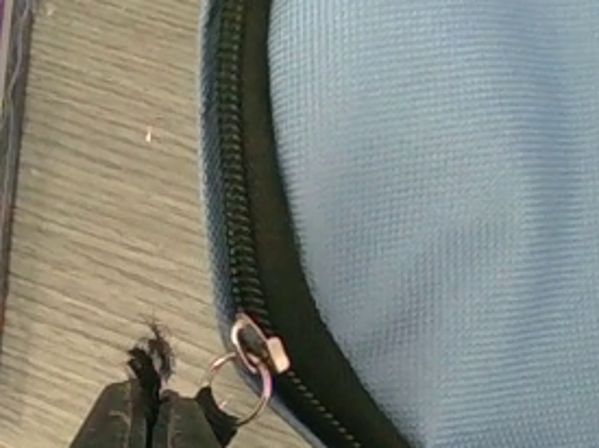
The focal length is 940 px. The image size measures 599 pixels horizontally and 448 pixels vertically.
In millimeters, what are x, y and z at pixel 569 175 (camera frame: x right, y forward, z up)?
(49, 183, 8)

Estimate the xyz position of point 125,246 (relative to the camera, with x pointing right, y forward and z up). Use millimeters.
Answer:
(-46, 242, -6)

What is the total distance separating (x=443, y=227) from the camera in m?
0.174

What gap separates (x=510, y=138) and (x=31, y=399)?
5.55 inches

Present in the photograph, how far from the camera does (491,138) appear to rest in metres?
0.178

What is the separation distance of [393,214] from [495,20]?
0.040 meters

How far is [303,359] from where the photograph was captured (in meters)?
0.161

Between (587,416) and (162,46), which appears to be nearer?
(587,416)

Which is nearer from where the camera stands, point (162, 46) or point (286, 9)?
point (286, 9)

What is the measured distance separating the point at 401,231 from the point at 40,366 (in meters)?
0.118

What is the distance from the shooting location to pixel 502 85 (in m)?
0.180

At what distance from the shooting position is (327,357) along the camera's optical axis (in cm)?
16.4

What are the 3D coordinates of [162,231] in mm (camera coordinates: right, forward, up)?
(-36, 240, -2)

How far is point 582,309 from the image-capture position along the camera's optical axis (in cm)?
18.0

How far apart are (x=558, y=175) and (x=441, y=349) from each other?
0.039 metres

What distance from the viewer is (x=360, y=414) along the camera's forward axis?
16.7 centimetres

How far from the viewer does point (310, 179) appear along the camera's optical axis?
0.171m

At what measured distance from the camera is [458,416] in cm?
17.6

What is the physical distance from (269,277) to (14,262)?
0.109 metres

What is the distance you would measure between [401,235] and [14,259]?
119 mm
